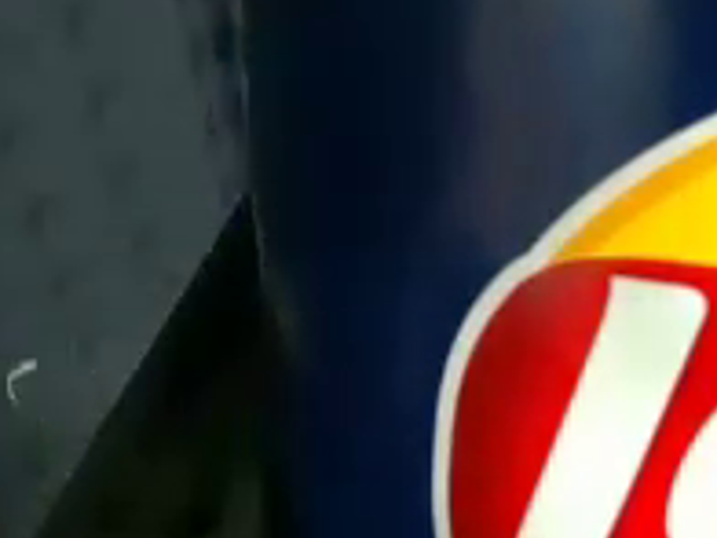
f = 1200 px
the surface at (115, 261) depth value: 337 millimeters
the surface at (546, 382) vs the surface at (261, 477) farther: the surface at (261, 477)
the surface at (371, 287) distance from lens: 61 millimeters
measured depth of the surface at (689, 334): 54 millimeters
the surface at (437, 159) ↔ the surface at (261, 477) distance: 31 millimeters
